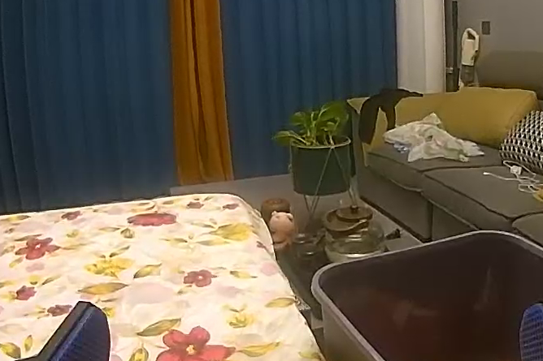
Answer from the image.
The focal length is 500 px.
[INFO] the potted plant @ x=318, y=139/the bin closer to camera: the bin
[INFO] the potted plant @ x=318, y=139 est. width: 0.19 m
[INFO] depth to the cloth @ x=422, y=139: 2.50 m
